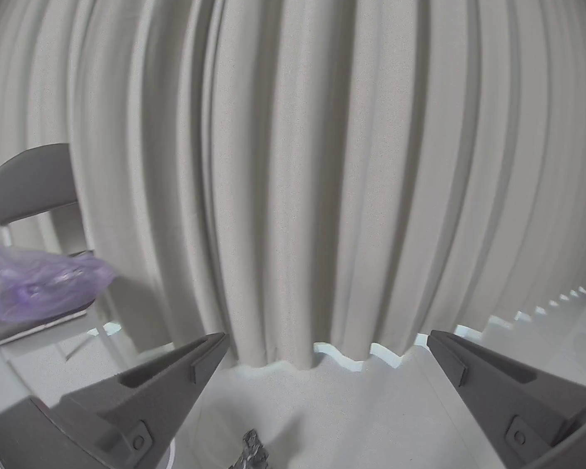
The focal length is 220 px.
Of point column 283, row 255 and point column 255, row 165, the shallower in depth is point column 255, row 165.
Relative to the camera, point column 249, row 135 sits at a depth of 0.45 metres.
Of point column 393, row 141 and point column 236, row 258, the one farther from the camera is point column 236, row 258.
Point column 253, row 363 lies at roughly 0.69 metres from the camera.
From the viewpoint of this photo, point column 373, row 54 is 0.39 metres away.
